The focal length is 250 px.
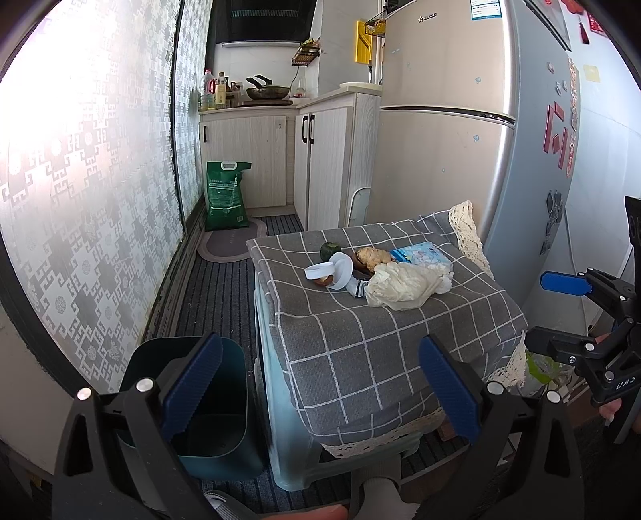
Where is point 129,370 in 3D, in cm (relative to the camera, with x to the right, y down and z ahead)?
(-32.0, 17.8, 29.5)

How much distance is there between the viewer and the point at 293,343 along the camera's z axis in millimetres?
184

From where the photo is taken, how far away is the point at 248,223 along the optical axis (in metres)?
1.49

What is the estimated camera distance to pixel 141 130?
1.680 feet

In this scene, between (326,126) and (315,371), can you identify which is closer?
(315,371)

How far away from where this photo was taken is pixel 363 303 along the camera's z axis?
23.8cm

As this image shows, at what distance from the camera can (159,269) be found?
715 millimetres

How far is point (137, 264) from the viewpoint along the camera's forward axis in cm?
54.3

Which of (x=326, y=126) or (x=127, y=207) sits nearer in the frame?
(x=127, y=207)

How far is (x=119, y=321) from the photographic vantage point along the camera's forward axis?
415 millimetres

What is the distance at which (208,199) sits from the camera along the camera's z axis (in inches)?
52.03

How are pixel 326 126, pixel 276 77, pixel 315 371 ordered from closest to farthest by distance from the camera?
pixel 315 371
pixel 326 126
pixel 276 77

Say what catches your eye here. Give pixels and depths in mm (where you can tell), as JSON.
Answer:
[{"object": "green fruit", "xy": [329, 250]}, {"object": "green sack", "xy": [224, 196], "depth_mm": 1325}, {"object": "grey checked cloth", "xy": [361, 344], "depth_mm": 195}, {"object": "silver fridge", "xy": [461, 140], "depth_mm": 311}, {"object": "brown food scrap", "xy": [371, 256], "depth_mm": 270}, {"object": "dark teal bin", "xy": [224, 406], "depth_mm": 487}]

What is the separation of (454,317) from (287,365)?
0.17m

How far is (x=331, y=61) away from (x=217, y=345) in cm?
163.5

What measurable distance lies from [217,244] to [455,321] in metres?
1.24

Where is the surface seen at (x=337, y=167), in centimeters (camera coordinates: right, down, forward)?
(5.9, -30.1, 71.0)

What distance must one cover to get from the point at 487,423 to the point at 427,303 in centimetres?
18.4
